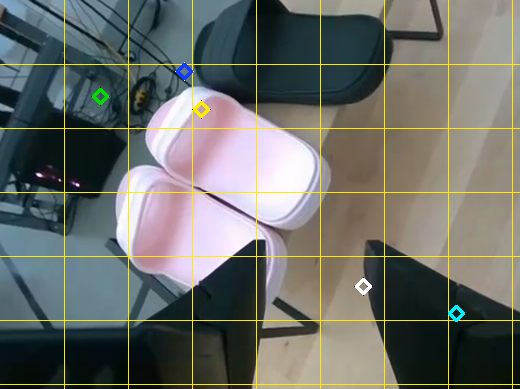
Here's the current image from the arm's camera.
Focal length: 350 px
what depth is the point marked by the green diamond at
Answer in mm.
Around 2581 mm

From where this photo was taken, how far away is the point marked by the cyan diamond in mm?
Around 60 mm

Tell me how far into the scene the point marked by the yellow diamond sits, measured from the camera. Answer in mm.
Around 332 mm

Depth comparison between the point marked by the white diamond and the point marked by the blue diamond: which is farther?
The point marked by the blue diamond

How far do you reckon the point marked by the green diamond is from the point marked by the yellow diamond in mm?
Around 2568 mm

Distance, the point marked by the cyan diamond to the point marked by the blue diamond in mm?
Around 2386 mm

